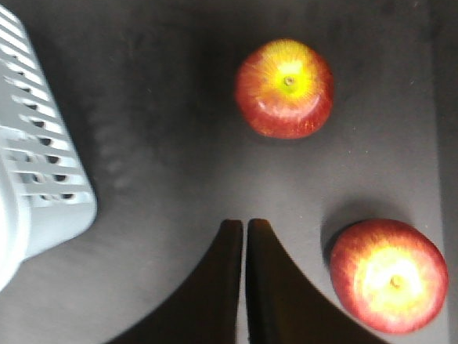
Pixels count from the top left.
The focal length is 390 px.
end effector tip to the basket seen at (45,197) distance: 20.7cm.
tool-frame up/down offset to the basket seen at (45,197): Down 5.6cm.
